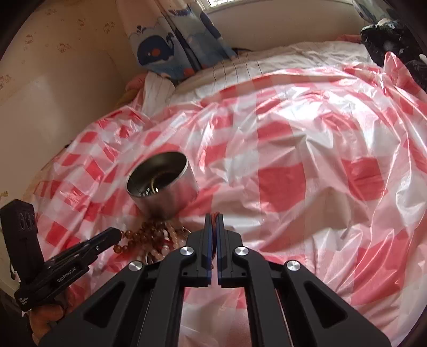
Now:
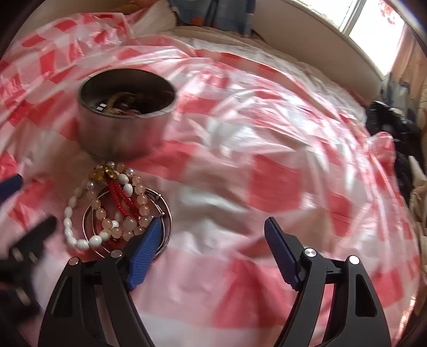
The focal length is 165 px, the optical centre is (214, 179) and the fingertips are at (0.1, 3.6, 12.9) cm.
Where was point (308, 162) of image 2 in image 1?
[307, 152]
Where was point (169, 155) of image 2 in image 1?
[200, 200]
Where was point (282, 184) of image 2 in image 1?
[289, 182]
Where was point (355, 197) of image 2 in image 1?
[380, 148]
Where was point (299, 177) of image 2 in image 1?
[303, 169]
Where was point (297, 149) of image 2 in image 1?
[296, 144]
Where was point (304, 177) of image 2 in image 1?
[305, 168]
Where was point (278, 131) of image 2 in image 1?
[277, 138]
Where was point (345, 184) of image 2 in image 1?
[364, 142]
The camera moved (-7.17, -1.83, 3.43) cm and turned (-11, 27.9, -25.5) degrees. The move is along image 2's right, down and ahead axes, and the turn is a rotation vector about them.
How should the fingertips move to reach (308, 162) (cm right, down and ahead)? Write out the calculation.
Same point in image 1: (307, 152)
Lens distortion: significant, but it mostly cancels in the depth
Without the rotation = (307, 152) rotated by (11, -27.9, 25.5) degrees = (230, 147)
Disparity in x = 230 - 308 = -78 px
Pixels from centre = 230 - 214 = 16 px
Depth = (focal length · move right - pixels from centre · move ahead) / disparity = (165 · (-7.17) - 16 · 3.43) / (-78) = (-1183.05 - 54.88) / (-78) = -1237.93 / (-78) = 15.9 cm
Right of the camera ≈ 10.3 cm
Down from the camera ≈ -1.8 cm
Offset = (right, down, depth) - fingertips = (10.3, -1.8, 15.9) - (0.1, 3.6, 12.9) = (10.2, -5.4, 3.0) cm
Between the fingers? no
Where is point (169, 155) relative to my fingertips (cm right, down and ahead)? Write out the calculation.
Same point in image 1: (200, 200)
Lens distortion: small
Without the rotation = (200, 200) rotated by (11, -27.9, 25.5) degrees = (109, 140)
Disparity in x = 109 - 169 = -60 px
Pixels from centre = 109 - 214 = -105 px
Depth = (focal length · move right - pixels from centre · move ahead) / disparity = (165 · (-7.17) - (-105) · 3.43) / (-60) = (-1183.05 - (-360.15)) / (-60) = -822.9 / (-60) = 13.7 cm
Right of the camera ≈ -3.9 cm
Down from the camera ≈ -2.0 cm
Offset = (right, down, depth) - fingertips = (-3.9, -2.0, 13.7) - (0.1, 3.6, 12.9) = (-4.0, -5.6, 0.8) cm
Between the fingers? no
